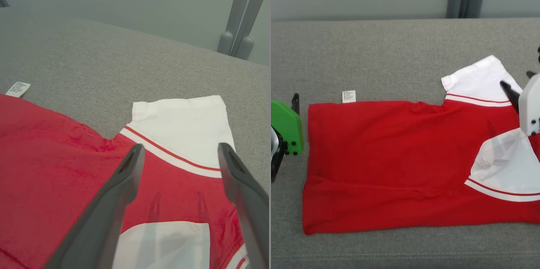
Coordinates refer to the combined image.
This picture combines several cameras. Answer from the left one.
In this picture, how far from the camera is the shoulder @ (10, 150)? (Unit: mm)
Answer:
272 mm
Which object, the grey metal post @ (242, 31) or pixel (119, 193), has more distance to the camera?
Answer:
the grey metal post @ (242, 31)
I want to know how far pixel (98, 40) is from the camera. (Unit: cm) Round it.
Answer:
37 cm
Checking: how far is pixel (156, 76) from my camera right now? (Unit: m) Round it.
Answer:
0.30 m
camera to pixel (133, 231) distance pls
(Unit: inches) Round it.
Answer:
8 in
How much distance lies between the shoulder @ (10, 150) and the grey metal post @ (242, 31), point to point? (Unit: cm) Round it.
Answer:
62 cm
